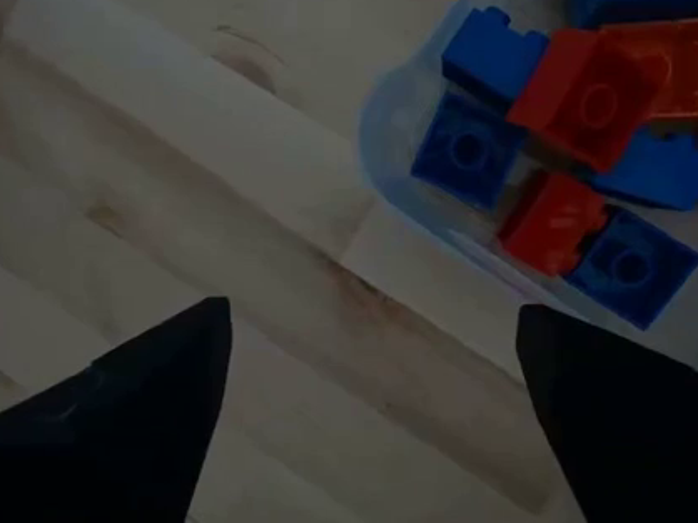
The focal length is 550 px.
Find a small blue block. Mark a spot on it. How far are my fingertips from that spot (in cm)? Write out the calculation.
Where the fingertips would meet: at (380, 318), depth ≈ 10.9 cm
Small blue block: at (633, 271), depth ≈ 18.8 cm
Ahead = object depth - fingertip depth = 18.8 - 10.9 = 7.9 cm
Right of the fingertips ≈ 9.6 cm
Down from the fingertips ≈ -0.2 cm
Distance = √(ahead² + right² + down²) = √(7.9² + 9.6² + (-0.2)²) = 12.4 cm
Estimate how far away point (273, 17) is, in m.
0.228
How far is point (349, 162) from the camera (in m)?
0.227
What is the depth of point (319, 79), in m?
0.226
